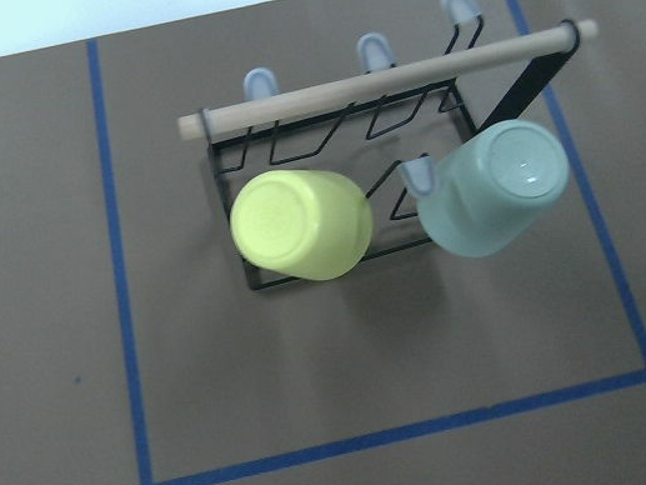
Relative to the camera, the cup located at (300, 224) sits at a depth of 32.2cm.
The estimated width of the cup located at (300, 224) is 6.3cm.
